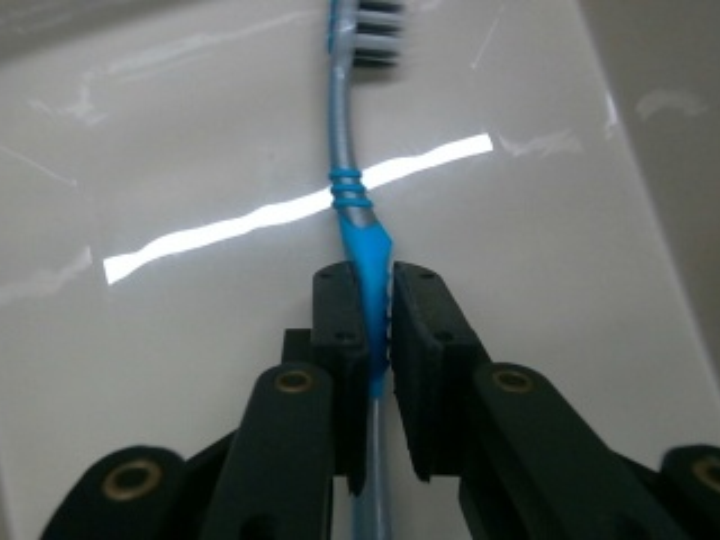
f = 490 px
1. please estimate depth for the spot at column 545, row 298
Measure in m. Reply in plain English.
Looks like 0.126 meters.
2. If I'm looking through this camera, how far away is the spot at column 106, row 109 in m? Reply in plain English.
Around 0.128 meters.
3. What is the depth value of the spot at column 34, row 340 in m? Reply in plain English.
0.124 meters, roughly.
4. How far away from the viewer does the spot at column 30, row 131 sit in m? Reply in plain English.
Somewhere near 0.128 meters.
